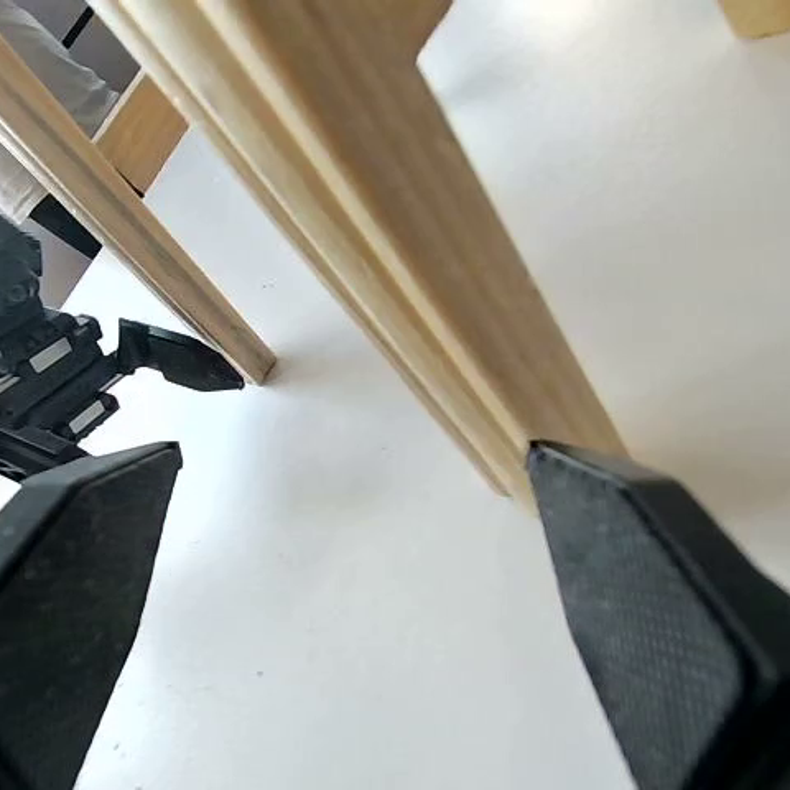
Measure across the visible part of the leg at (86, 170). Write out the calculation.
Real size ≈ 2.4 cm
Edge pixels: (58, 199), (103, 155)
Apparent size = √((103 − 58)² + (199 − 155)²) = 63 px
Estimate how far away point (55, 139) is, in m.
0.180
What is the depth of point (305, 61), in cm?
6.3
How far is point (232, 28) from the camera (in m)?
0.060
